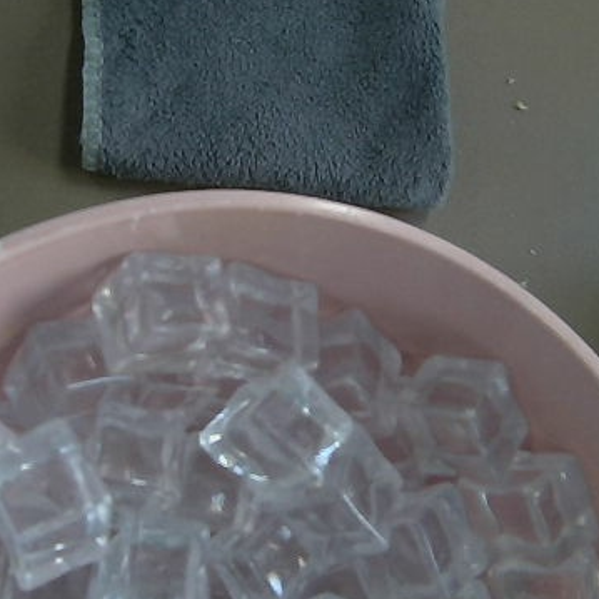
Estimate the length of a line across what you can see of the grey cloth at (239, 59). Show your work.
True span ≈ 12.0 cm
Endpoints: (85, 59), (446, 59)
Apparent span = 446 - 85 = 361 px
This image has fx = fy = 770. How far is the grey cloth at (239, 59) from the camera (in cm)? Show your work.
Depth = focal length * true span / apparent span = 770 * 12.0 / 361 = 25.6 cm
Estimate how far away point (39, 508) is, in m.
0.163
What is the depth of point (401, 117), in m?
0.258
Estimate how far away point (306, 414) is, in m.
0.178
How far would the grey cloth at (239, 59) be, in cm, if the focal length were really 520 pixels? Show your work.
Depth = focal length * true span / apparent span = 520 * 12.0 / 361 = 17.3 cm
